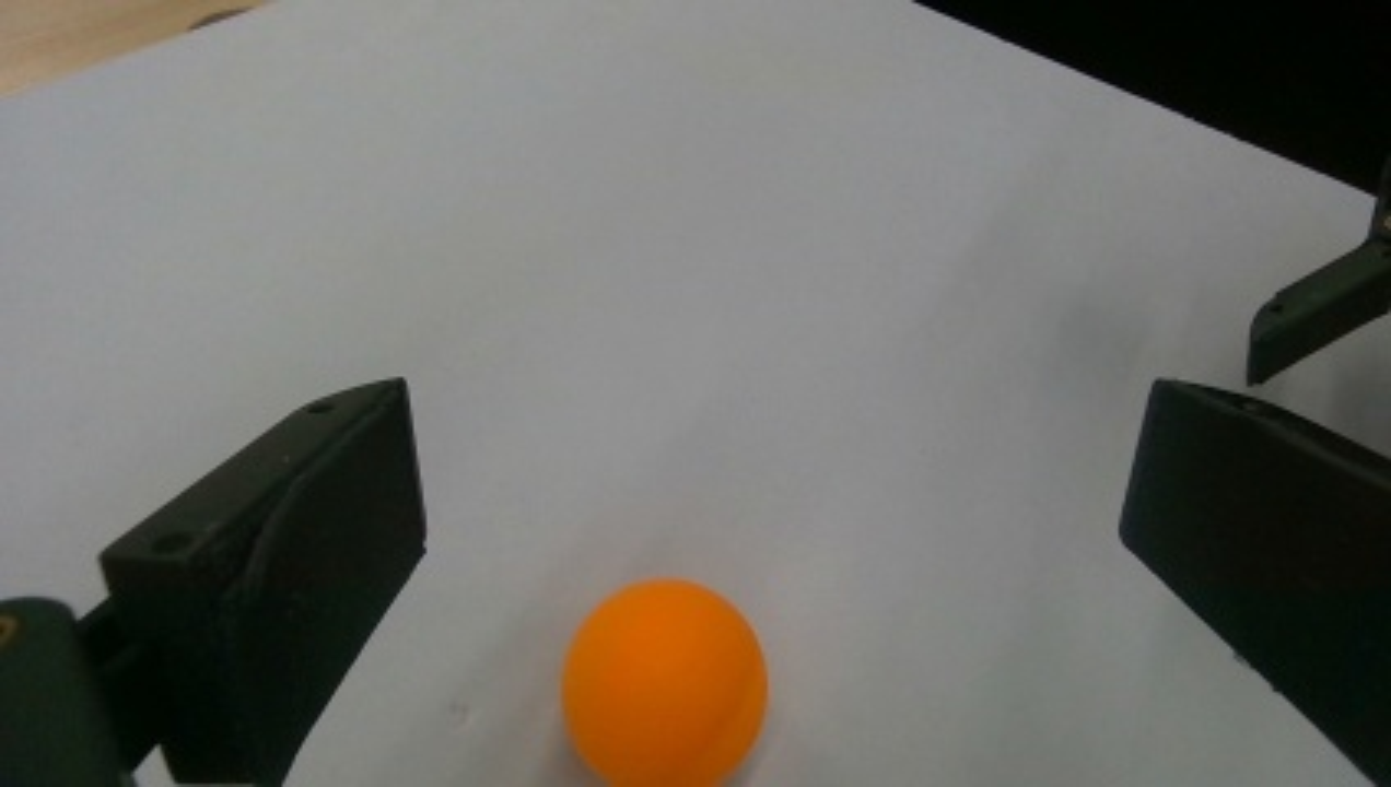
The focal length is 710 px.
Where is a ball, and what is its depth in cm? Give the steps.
Pixel: (664, 680)
Opposite edges: (562, 683), (766, 683)
Apparent span = 766 - 562 = 204 px
Actual span ~ 3.9 cm
Distance = focal length * actual span / apparent span = 710 * 3.9 / 204 = 13.6 cm
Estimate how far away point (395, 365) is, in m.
0.198
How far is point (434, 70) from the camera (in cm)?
28.1
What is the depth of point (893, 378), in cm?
22.5
